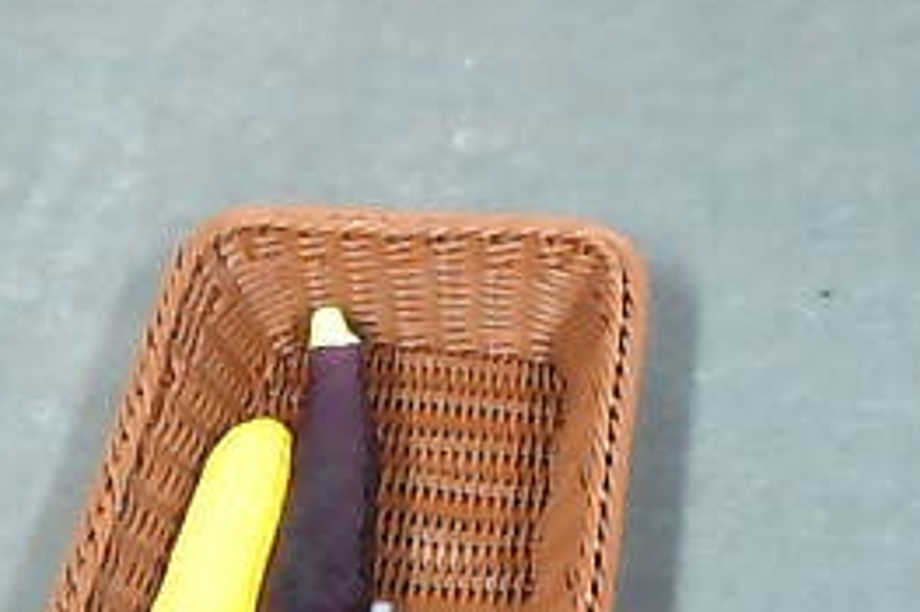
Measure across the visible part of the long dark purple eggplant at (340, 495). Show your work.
Actual span ≈ 3.1 cm
Opposite edges: (292, 487), (375, 501)
Span in the image = √((375 − 292)² + (501 − 487)²) = 84 px
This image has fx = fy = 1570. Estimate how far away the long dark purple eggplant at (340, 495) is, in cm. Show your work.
Distance from the camera = focal length × actual span ÷ span in the image = 1570 × 3.1 ÷ 84 = 57.9 cm
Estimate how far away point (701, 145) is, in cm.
73.0
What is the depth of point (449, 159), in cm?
74.3
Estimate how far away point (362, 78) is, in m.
0.783
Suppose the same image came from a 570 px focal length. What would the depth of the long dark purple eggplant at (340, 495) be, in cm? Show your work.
Distance from the camera = focal length × actual span ÷ span in the image = 570 × 3.1 ÷ 84 = 21.0 cm
